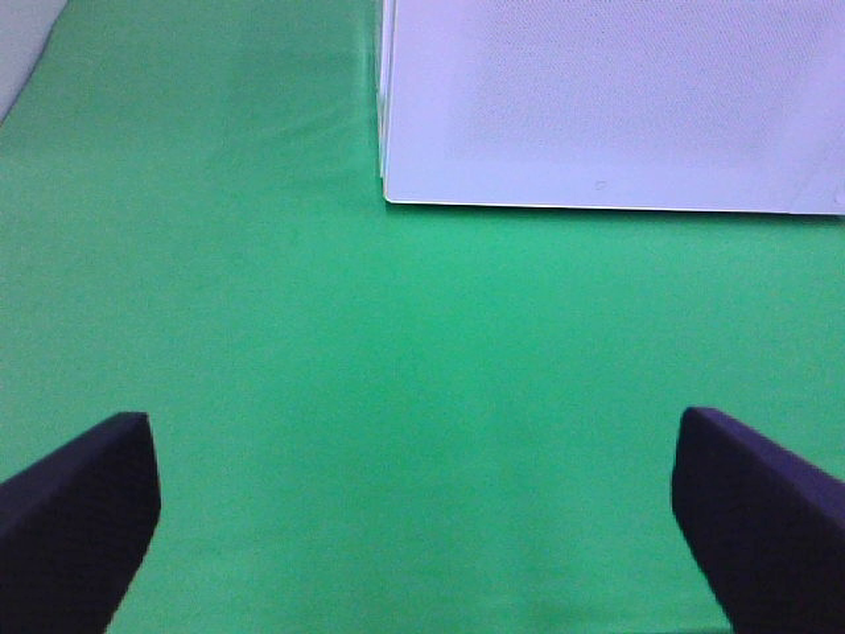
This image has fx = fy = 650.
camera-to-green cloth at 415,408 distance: 40.2 centimetres
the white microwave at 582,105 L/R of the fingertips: Right
